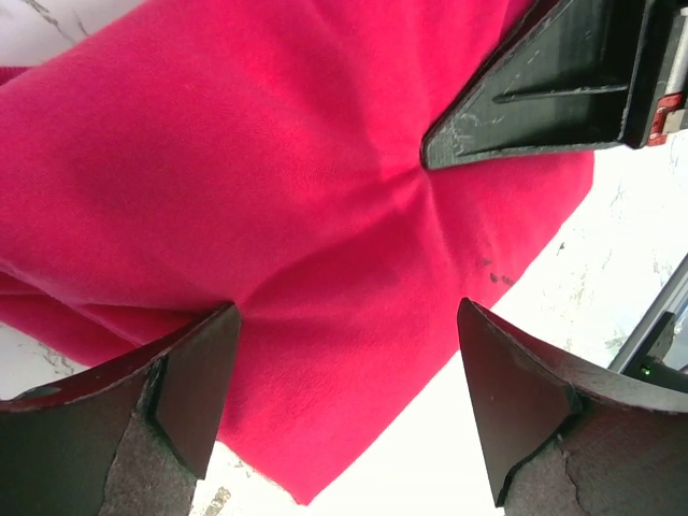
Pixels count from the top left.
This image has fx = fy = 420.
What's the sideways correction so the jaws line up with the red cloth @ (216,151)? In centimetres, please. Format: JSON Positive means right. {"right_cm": -3.7}
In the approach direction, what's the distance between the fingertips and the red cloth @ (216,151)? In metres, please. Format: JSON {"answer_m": 0.020}
